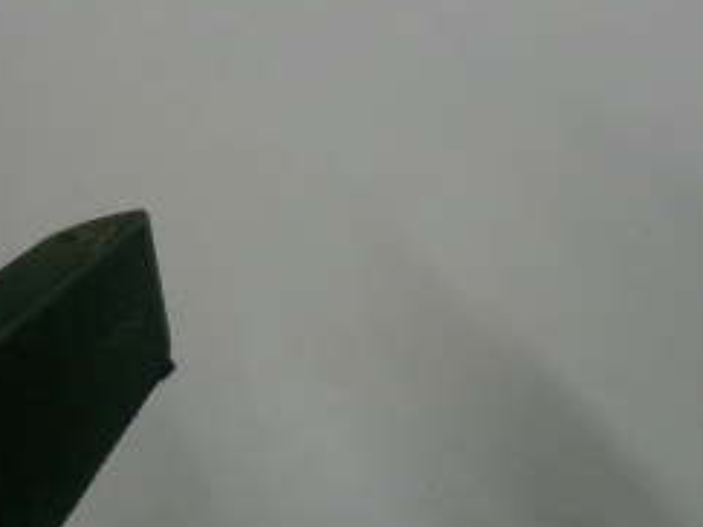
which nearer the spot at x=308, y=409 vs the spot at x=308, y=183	The spot at x=308, y=409.
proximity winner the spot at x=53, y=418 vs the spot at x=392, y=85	The spot at x=53, y=418.
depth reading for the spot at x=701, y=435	137mm.
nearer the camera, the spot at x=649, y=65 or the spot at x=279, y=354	The spot at x=279, y=354.
